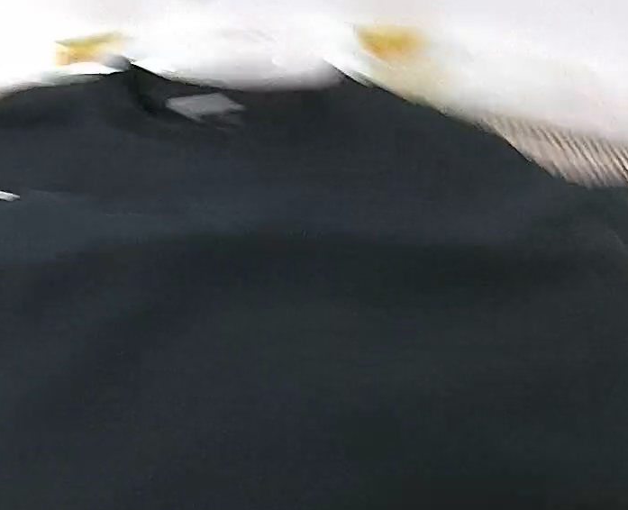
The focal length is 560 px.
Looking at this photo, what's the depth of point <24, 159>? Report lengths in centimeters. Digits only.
29.5
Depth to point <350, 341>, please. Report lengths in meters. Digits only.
0.167
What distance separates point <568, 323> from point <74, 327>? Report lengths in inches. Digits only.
6.6
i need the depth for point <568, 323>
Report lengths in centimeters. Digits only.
17.5
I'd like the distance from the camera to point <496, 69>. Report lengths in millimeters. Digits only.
377
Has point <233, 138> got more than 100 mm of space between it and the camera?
Yes.
